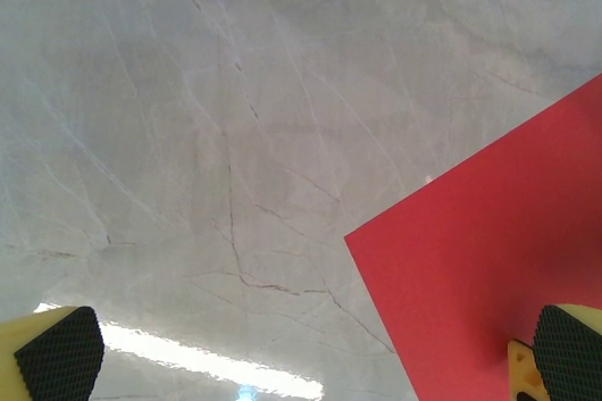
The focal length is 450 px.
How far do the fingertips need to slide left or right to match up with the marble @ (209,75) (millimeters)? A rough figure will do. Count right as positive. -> -34
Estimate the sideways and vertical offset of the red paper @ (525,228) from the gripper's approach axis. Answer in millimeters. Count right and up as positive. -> [99, -48]
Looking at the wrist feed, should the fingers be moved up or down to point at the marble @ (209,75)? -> up
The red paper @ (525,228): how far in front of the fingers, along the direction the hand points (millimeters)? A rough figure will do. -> 105
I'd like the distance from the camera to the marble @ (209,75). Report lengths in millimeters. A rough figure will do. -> 143
